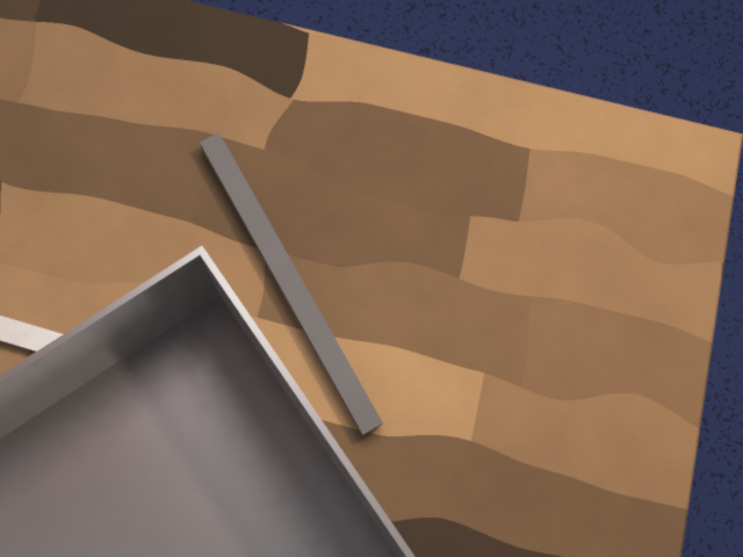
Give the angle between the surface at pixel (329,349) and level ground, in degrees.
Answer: about 0 deg
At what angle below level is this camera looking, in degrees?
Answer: about 76 deg
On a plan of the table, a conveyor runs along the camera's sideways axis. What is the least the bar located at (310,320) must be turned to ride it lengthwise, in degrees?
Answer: about 60 deg
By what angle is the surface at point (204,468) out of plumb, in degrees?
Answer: about 90 deg
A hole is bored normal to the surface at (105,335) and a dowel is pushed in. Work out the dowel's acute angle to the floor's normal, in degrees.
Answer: about 90 deg
